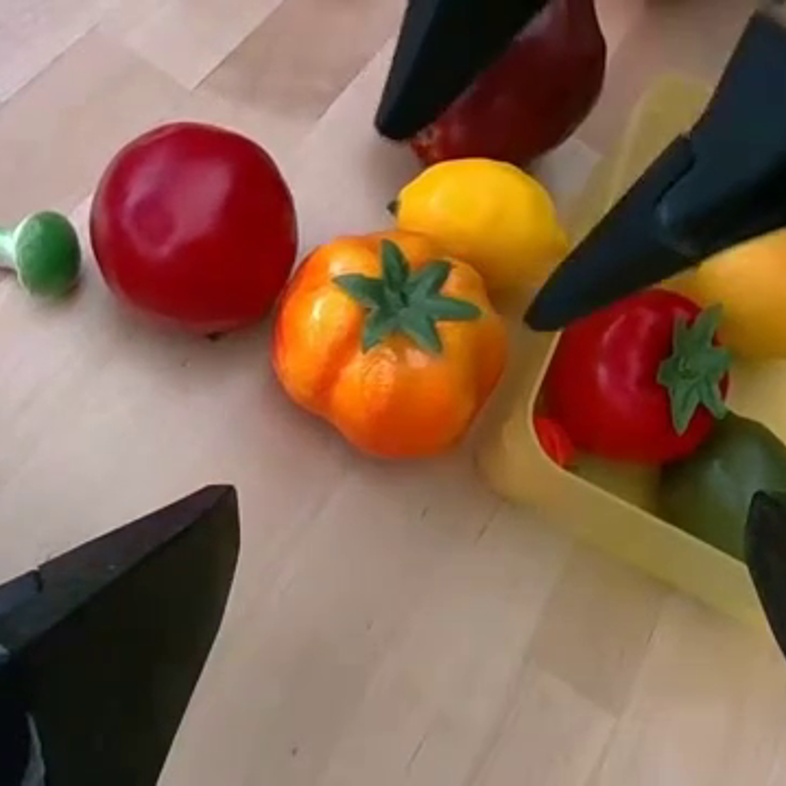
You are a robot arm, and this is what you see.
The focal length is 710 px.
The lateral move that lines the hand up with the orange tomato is 1.6 cm to the left.
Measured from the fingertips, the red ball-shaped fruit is 15.5 cm away.
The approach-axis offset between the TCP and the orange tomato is 11.9 cm.
